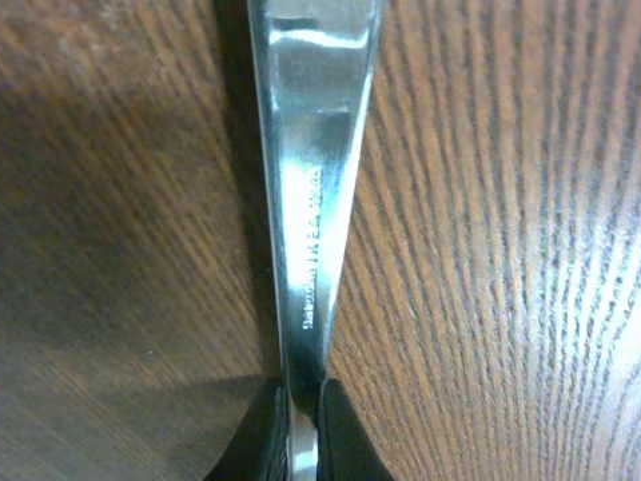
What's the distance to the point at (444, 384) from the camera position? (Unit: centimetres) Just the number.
11
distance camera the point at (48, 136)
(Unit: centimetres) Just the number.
6
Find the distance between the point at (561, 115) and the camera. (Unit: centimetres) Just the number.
7
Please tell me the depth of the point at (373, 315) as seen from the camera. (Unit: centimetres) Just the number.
9
